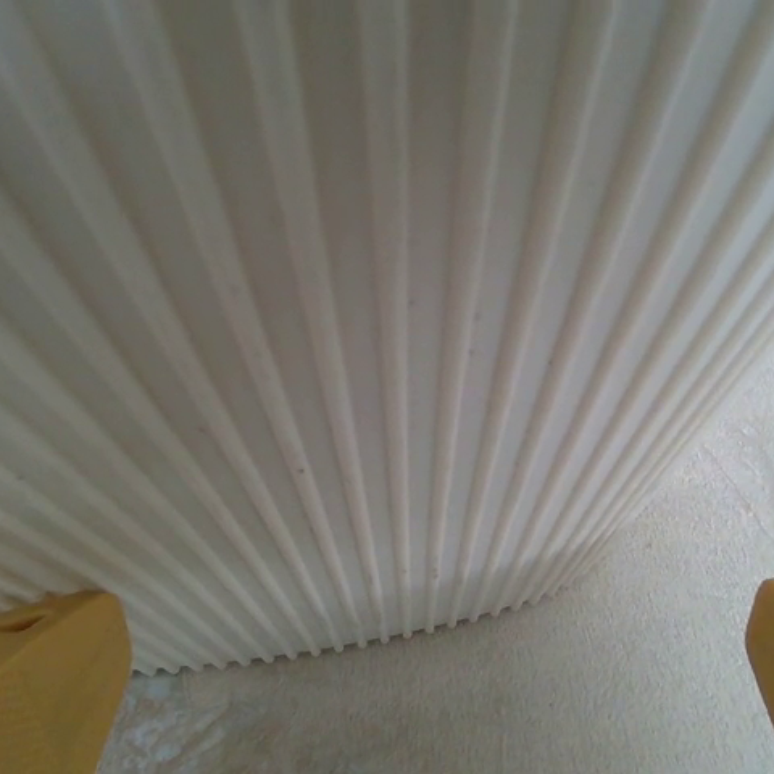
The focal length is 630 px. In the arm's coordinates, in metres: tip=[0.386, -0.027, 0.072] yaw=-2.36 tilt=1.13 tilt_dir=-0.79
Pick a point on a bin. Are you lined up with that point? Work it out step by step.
Bin: at (402, 323)
Going straight down, the gripper lands at: (430, 699)
Gap right in the picture ≈ -0.004 m
Gap up in the picture ≈ 0.011 m
Picture right, in the arm's axes = (cos(yaw), sin(yaw)) = (cos(-2.36), sin(-2.36)) = (-0.710, -0.704)
Picture up, in the arm's axes = (-sin(yaw), cos(yaw)) = (0.704, -0.710)
Move = gap right × picture right + gap up × picture up = -0.004 × (-0.710, -0.704) + 0.011 × (0.704, -0.710) = (0.011, -0.005) m
Goal = tip + move = (0.386, -0.027) + (0.011, -0.005) = (0.397, -0.032) m
Distance to move = √(0.011² + (-0.005)²) = 0.012 m
Lined up (within 0.02 m)? 0.012 < 0.02, so yes
